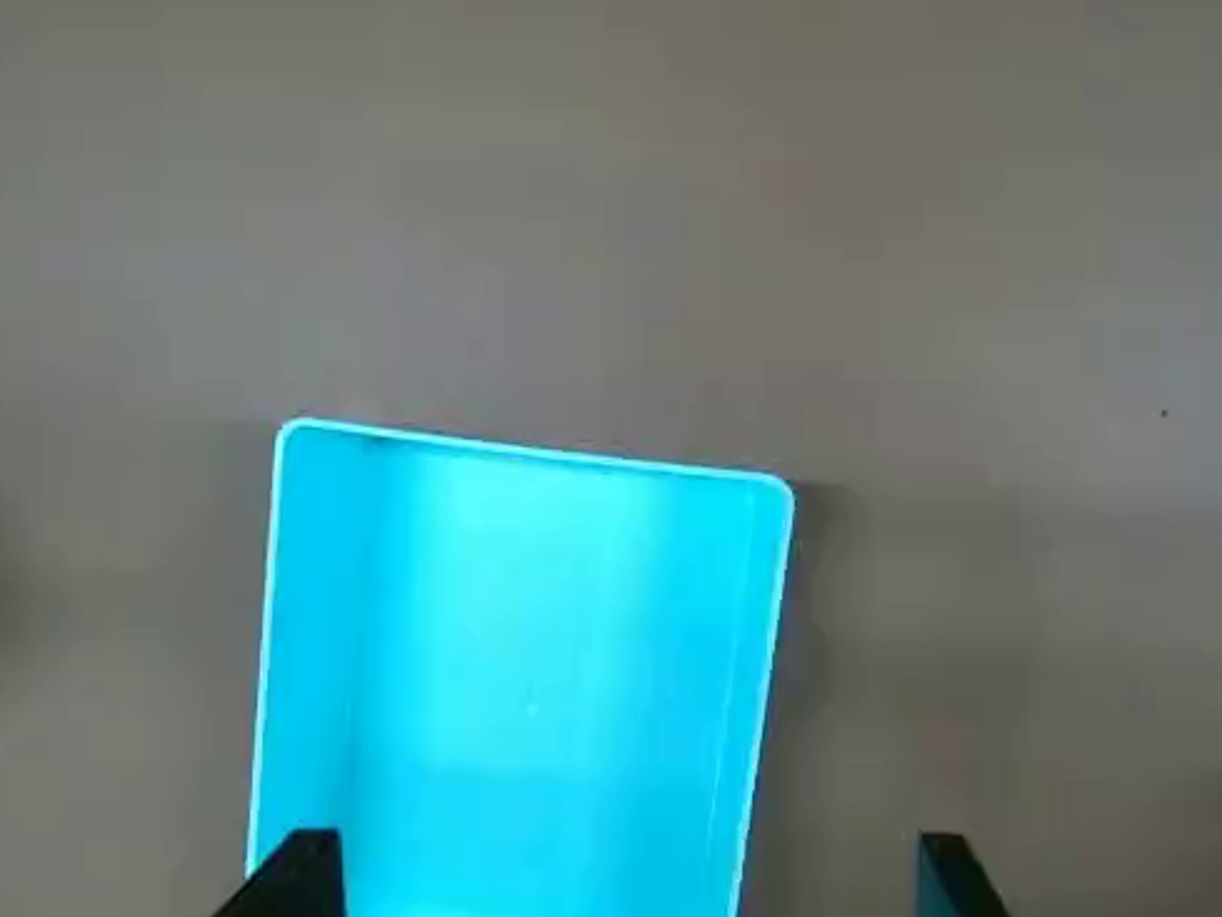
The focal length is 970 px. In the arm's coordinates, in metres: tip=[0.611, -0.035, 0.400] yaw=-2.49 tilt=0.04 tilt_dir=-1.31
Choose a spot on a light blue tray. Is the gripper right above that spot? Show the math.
Light blue tray: pixel (508, 720)
Going straight down, the gripper lands at: (674, 556)
Offset right in the image ≈ -0.098 m
Offset up in the image ≈ -0.097 m
Image right, in the arm's axes = (cos(yaw), sin(yaw)) = (cos(-2.49), sin(-2.49)) = (-0.795, -0.606)
Image up, in the arm's axes = (-sin(yaw), cos(yaw)) = (0.606, -0.795)
Move = offset right × image right + offset up × image up = -0.098 × (-0.795, -0.606) + (-0.097) × (0.606, -0.795) = (0.019, 0.137) m
Target = tip + move = (0.611, -0.035) + (0.019, 0.137) = (0.630, 0.102) m
Length of the move = √(0.019² + 0.137²) = 0.138 m
Lined up (within 0.02 m)? 0.138 ≥ 0.02, so no
